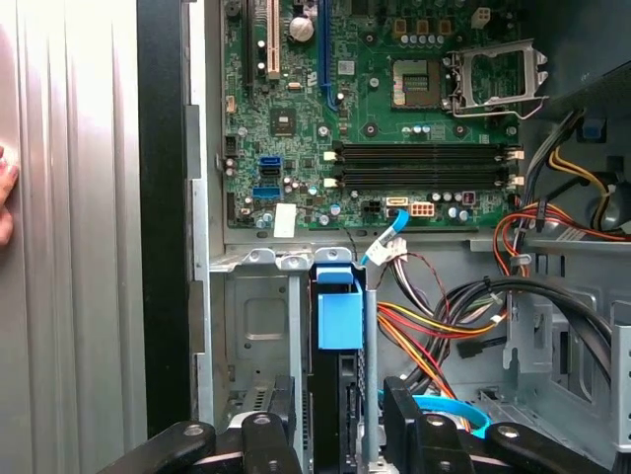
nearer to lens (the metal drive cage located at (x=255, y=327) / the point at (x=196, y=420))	point at (x=196, y=420)
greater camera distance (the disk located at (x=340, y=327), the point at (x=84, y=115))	point at (x=84, y=115)
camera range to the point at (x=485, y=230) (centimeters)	34
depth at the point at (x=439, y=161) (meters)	0.32
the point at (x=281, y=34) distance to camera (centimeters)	31
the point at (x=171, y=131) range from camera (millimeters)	162
